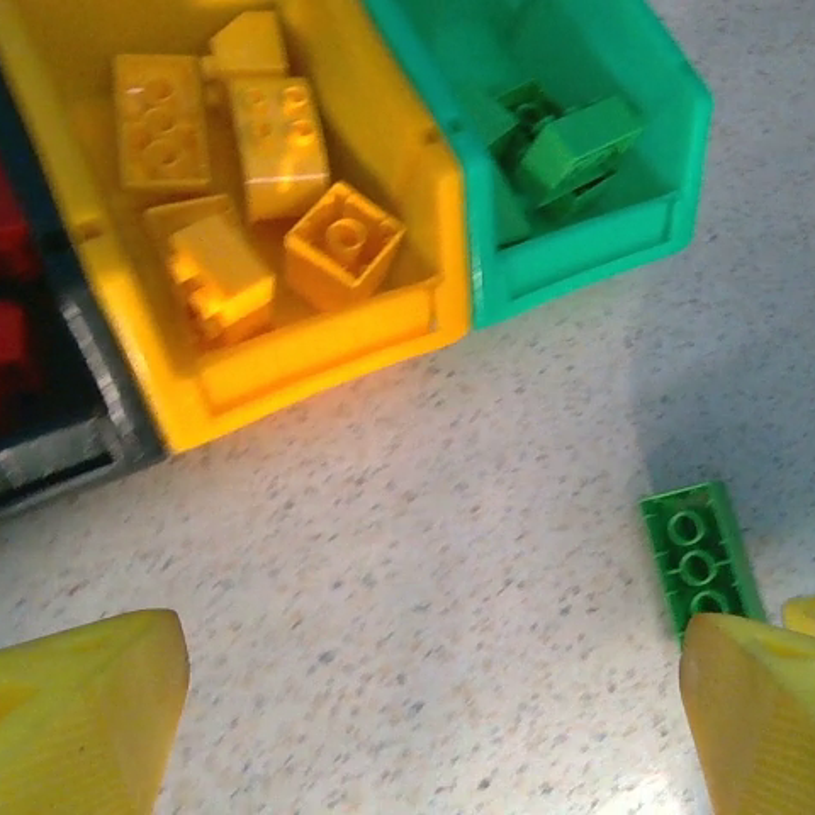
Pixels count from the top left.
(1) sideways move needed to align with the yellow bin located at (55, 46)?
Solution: 14.7 cm to the left
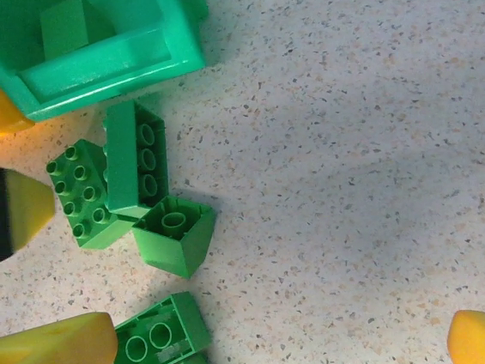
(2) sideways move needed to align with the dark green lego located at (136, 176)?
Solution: 7.8 cm to the left
